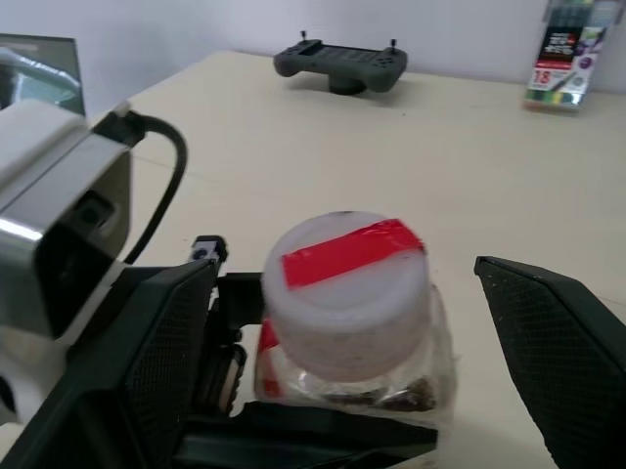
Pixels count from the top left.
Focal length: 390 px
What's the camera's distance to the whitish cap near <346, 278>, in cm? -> 9.5
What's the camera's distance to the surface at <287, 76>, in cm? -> 62.5
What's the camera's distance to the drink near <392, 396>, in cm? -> 10.1
